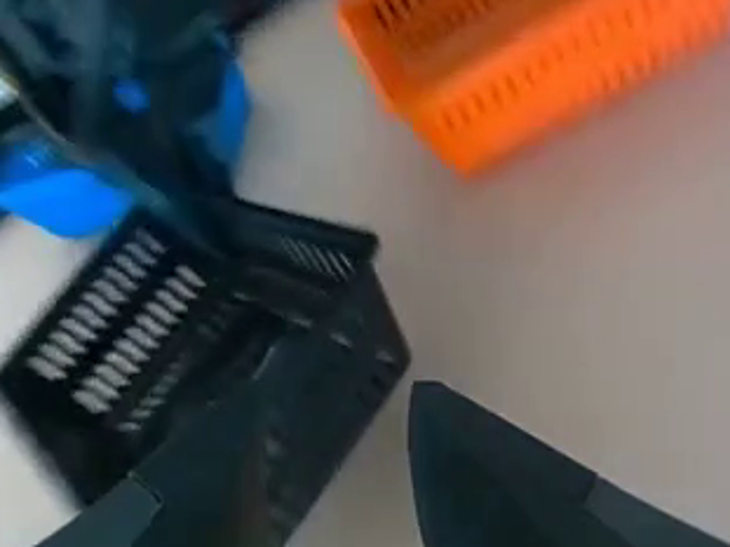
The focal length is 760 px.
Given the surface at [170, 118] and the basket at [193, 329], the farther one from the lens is the basket at [193, 329].
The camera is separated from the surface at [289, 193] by 40.8 cm.
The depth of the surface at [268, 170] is 43.0 cm.
